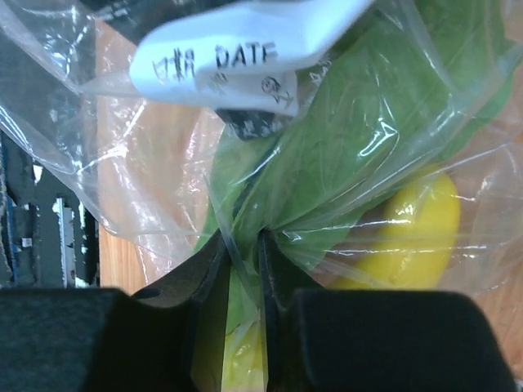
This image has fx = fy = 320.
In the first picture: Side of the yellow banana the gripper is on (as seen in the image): left
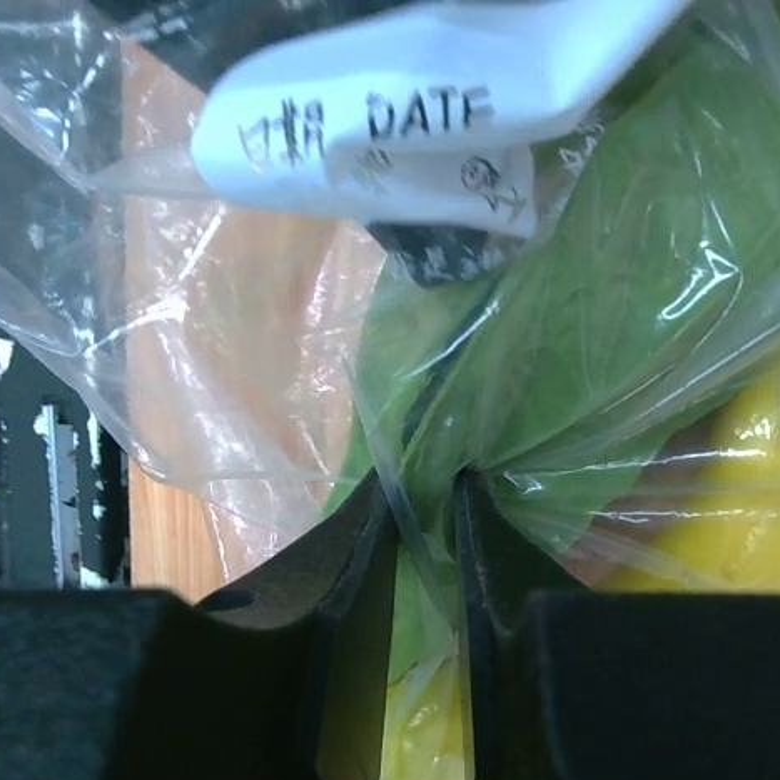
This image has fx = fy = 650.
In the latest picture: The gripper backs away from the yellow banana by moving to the left.
